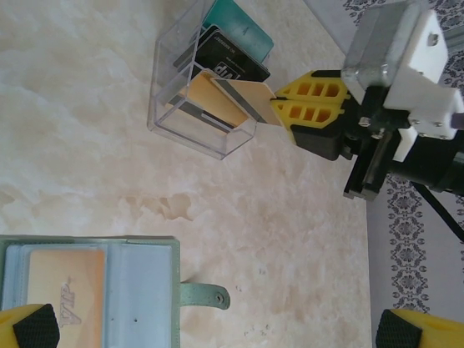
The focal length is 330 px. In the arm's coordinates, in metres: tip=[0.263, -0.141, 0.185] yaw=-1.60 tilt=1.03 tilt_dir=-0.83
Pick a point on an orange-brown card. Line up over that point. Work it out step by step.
Orange-brown card: at (66, 309)
Where the gripper would land: (7, 290)
Gap right in the image ~ 0.036 m
Gap up in the image ~ -0.014 m
Image right, in the arm's axes = (cos(yaw), sin(yaw)) = (cos(-1.60), sin(-1.60)) = (-0.029, -1.000)
Image up, in the arm's axes = (-sin(yaw), cos(yaw)) = (1.000, -0.029)
Move = gap right * image right + gap up * image up = 0.036 * (-0.029, -1.000) + (-0.014) * (1.000, -0.029) = (-0.015, -0.036) m
New position = tip + move = (0.263, -0.141) + (-0.015, -0.036) = (0.248, -0.177) m
Length of the move = sqrt((-0.015)**2 + (-0.036)**2) = 0.039 m
Lined up already (within 0.02 m)? 0.039 >= 0.02, so no
